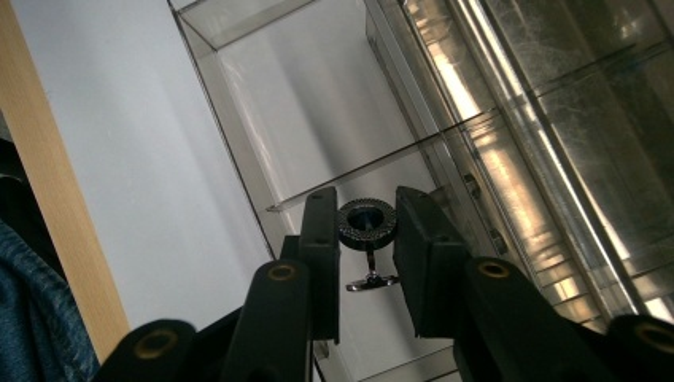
1. Which is nearest the camera out of pixel 410,83 and pixel 415,169?
In this photo, of pixel 410,83 and pixel 415,169, the one closer to the camera is pixel 410,83.
2. please estimate depth for pixel 420,185
Pixel 420,185 lies at roughly 19.8 centimetres from the camera.
3. What's the depth to pixel 271,187?
The photo places pixel 271,187 at a depth of 20.4 centimetres.
4. Estimate how far from the lens pixel 50,166 is.
Measured from the camera, pixel 50,166 is 23.6 centimetres away.
